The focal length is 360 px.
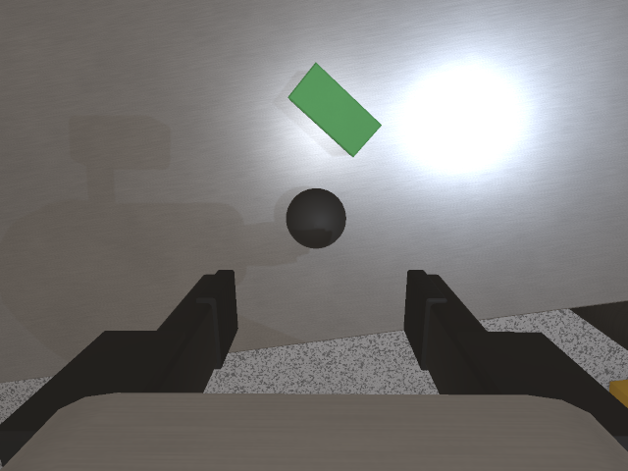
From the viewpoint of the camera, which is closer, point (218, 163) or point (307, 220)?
point (307, 220)

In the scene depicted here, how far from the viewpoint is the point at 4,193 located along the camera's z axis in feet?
0.846

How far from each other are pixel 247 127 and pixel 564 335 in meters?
1.270

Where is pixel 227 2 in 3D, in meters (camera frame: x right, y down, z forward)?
(-0.054, -0.144, 0.222)

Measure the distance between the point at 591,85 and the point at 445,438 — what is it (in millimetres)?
277

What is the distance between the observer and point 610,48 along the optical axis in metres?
0.225

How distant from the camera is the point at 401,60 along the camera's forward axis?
22.9cm

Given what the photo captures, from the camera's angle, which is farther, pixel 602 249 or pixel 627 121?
pixel 602 249

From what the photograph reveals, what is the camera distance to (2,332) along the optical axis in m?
0.289

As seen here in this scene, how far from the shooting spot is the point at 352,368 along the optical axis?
1.172 m

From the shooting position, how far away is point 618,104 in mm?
234

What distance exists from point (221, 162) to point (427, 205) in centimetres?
14.8

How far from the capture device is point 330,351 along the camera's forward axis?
3.796ft

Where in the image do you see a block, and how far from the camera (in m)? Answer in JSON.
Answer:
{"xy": [334, 110], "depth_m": 0.210}

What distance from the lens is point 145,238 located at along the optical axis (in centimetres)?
26.5

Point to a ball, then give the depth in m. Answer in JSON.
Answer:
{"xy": [316, 218], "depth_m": 0.218}

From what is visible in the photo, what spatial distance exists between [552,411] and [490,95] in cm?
23.5

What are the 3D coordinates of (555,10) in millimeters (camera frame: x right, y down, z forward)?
(148, -138, 220)
